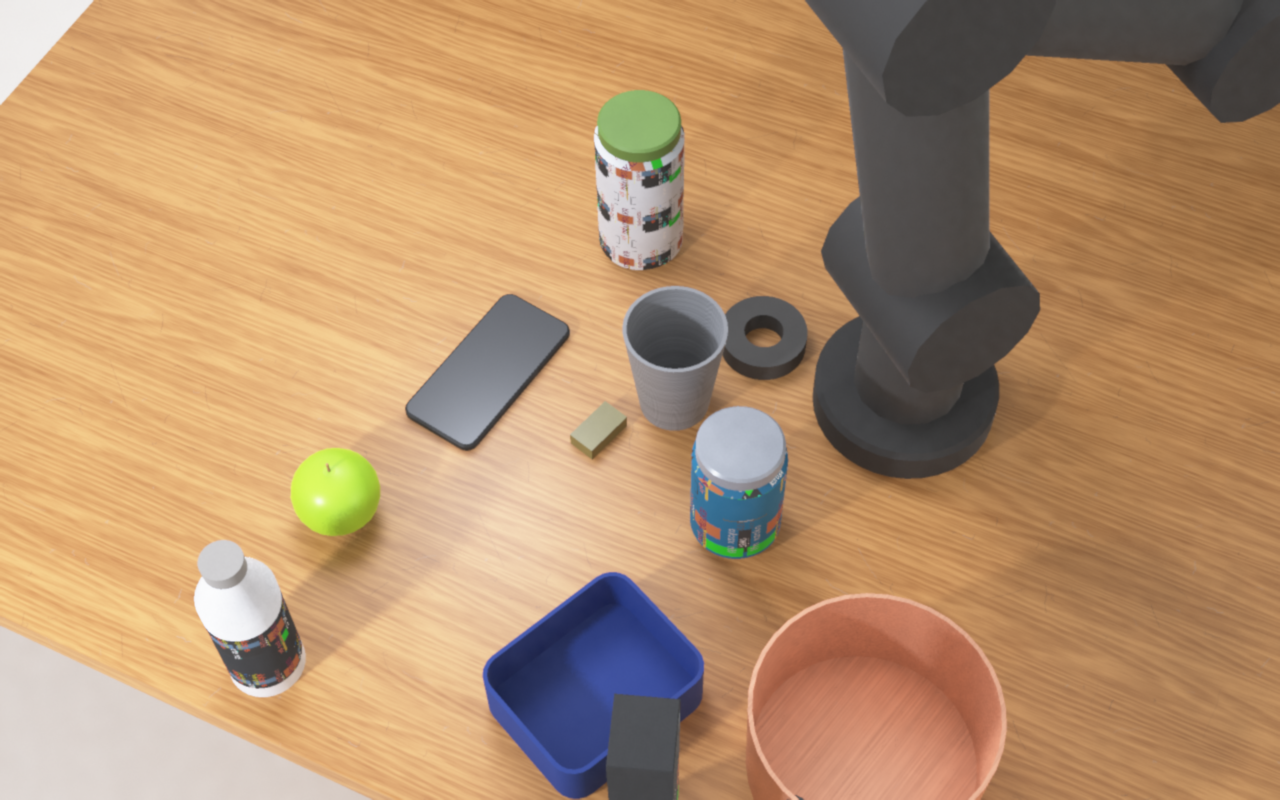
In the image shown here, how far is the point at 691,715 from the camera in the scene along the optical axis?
1233mm

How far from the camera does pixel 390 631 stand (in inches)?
50.07

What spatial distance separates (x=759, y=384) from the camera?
4.551 ft

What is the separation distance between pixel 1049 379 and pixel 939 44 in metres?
0.532

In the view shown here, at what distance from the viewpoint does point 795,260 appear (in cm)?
145.5

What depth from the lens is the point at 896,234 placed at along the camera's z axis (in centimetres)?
112.0

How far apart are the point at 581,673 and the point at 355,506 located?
8.21 inches

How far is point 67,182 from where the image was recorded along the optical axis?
4.955 feet

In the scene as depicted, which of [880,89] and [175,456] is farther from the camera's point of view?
[175,456]

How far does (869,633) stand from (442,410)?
38.5cm

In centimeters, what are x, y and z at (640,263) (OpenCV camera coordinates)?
(0.0, -11.4, 143.6)

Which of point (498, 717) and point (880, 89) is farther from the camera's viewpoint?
point (498, 717)

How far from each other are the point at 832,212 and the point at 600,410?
0.288 meters

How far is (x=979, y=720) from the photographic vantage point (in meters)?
1.191

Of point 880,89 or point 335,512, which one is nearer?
point 880,89

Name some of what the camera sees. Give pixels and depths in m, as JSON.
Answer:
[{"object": "tray", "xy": [582, 675], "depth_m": 1.248}]

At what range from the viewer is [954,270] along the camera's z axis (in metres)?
1.155

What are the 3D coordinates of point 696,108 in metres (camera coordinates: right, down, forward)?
(0.051, -0.263, 1.550)
